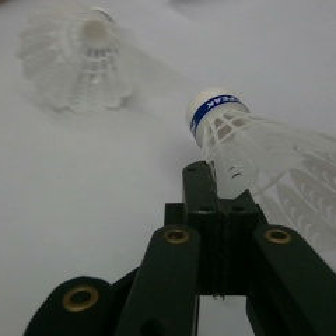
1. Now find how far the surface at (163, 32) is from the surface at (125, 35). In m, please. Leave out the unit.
0.029
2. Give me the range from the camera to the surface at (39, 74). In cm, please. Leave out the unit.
21.4
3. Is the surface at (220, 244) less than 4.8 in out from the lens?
Yes
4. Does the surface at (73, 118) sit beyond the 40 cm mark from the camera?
No
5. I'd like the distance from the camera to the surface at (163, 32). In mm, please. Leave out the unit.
232
